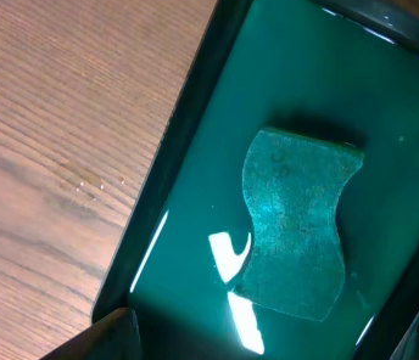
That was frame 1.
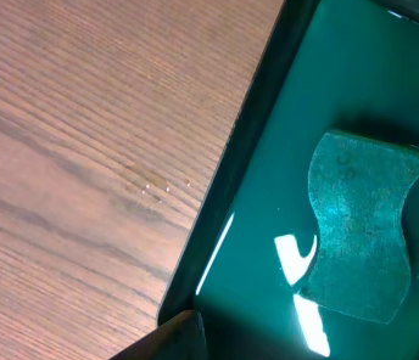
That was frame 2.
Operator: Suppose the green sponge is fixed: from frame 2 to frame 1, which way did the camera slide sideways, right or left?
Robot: Right.
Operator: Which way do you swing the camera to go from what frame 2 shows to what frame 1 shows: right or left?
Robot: Right.
